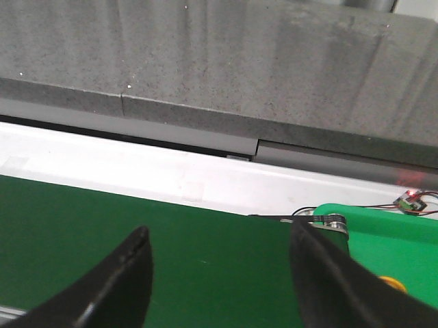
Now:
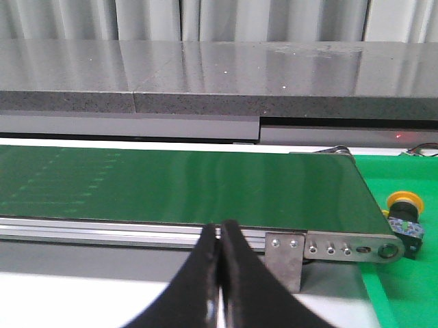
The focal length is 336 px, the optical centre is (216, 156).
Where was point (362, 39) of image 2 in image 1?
[392, 9]
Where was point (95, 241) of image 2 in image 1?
out of view
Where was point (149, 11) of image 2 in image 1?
out of view
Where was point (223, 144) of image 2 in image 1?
[216, 156]
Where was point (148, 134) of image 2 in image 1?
[136, 135]
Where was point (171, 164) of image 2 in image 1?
[153, 226]
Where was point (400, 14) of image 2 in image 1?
out of view
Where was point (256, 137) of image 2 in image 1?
[253, 153]
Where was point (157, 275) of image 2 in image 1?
out of view
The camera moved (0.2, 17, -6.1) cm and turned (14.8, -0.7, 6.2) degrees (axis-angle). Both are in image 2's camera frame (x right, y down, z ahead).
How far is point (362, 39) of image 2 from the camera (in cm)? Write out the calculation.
Same point in image 1: (392, 9)
Lens distortion: small
Without the rotation = (392, 9) rotated by (-14.8, 0.7, -6.2) degrees = (372, 87)
Disparity in y = 87 - 39 = 48 px
Pixels from centre = 87 - 156 = -69 px
Depth = (focal length * move down - pixels from centre * move ahead) / disparity = (336 * 17 - (-69) * (-6.1)) / 48 = (5712 - 420.9) / 48 = 5291.1 / 48 = 110.2 cm
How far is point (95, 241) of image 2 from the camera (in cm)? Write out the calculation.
Same point in image 1: out of view, so can't triangulate
Depth by eye: about 32.2 cm
